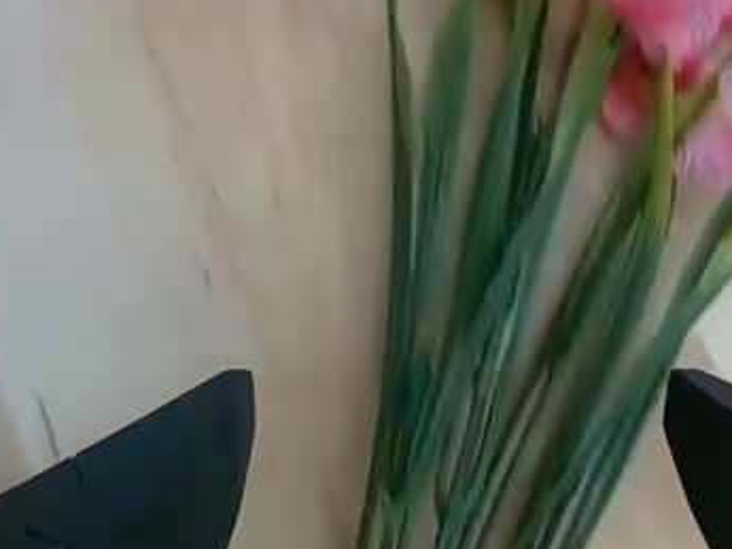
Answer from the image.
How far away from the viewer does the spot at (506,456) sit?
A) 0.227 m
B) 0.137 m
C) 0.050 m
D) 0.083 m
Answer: B
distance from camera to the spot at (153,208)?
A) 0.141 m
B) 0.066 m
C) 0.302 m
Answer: A
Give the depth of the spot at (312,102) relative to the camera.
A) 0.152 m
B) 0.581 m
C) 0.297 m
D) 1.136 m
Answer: A
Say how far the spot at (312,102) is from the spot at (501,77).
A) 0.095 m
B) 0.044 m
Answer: B
